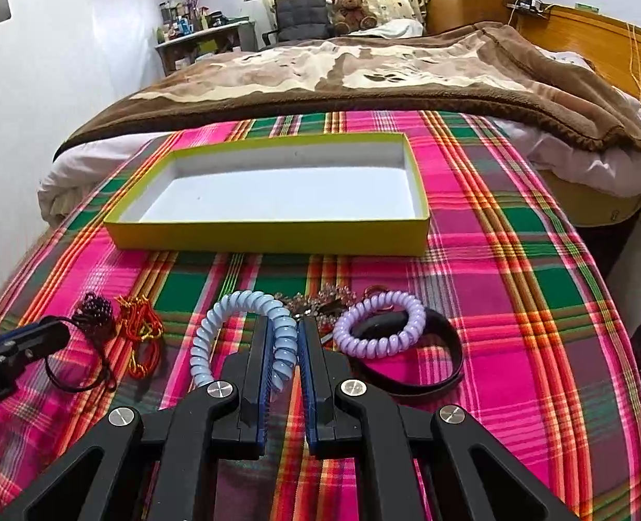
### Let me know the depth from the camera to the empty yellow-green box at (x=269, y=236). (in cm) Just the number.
22.7

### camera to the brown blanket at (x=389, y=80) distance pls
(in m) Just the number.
0.843

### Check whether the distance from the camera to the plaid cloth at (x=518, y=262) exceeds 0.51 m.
No

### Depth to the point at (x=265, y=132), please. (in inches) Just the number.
16.7

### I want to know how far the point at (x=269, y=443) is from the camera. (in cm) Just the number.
14.1

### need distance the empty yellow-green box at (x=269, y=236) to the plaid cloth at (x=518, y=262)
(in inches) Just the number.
7.5

